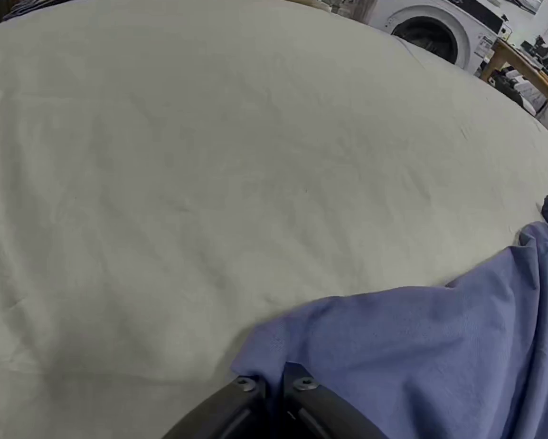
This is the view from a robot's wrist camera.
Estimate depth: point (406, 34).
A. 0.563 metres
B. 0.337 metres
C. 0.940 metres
C

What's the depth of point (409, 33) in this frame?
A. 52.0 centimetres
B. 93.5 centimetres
B

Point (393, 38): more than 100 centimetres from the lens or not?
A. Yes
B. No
B

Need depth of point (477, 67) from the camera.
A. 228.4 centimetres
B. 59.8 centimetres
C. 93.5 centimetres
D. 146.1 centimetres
C

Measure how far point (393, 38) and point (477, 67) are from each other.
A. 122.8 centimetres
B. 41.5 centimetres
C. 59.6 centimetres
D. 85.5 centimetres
D

